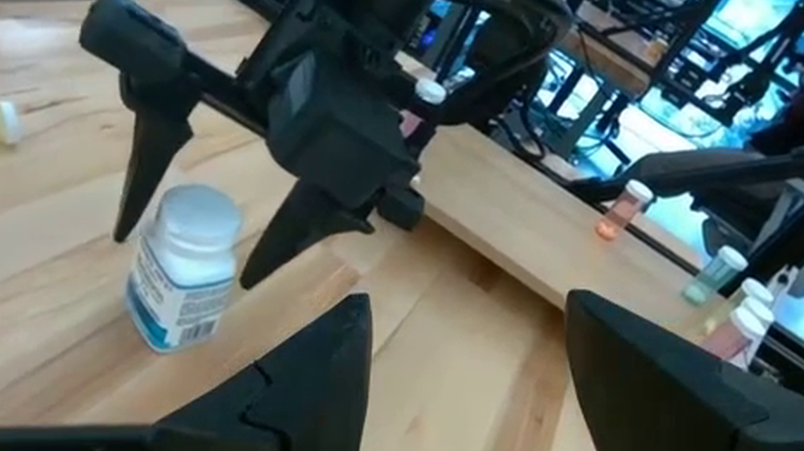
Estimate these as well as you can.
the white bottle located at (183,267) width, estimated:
4.9 centimeters
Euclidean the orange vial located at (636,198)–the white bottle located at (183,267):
42.4 centimeters
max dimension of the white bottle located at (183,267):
9.3 centimeters
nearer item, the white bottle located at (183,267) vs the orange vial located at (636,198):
the white bottle
